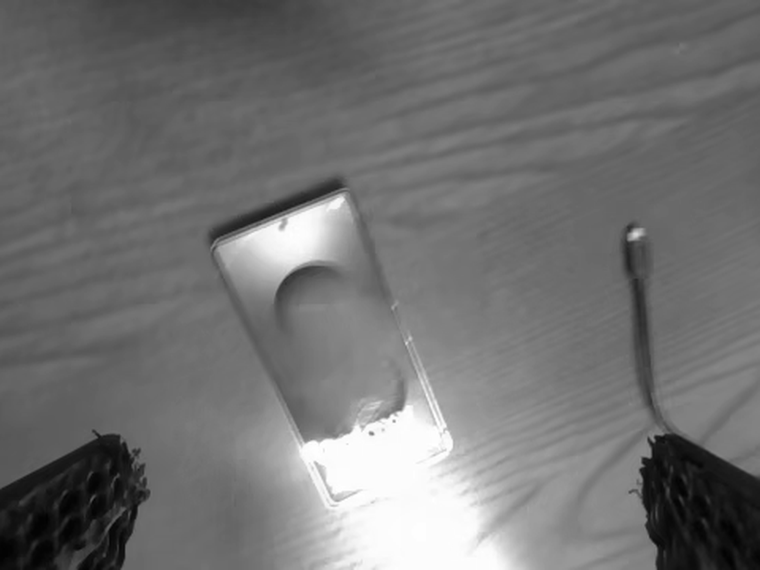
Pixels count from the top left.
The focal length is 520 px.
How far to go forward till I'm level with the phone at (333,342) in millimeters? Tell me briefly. Still 174 mm.
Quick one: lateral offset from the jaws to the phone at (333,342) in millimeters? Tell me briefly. Roughly 25 mm to the left for the phone at (333,342).
